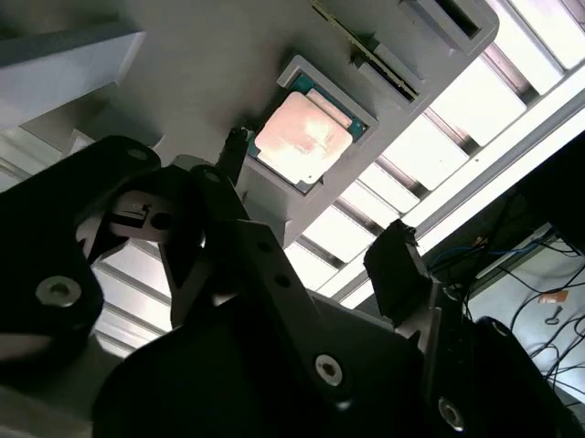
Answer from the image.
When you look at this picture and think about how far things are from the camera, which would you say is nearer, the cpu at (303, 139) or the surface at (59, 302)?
The surface at (59, 302).
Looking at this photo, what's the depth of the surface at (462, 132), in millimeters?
214 mm.
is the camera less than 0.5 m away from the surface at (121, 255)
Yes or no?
Yes.
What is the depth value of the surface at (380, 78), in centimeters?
17.0 cm.
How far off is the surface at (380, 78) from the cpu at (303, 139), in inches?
2.0 in.
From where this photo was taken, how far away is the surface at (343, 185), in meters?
0.228 m.
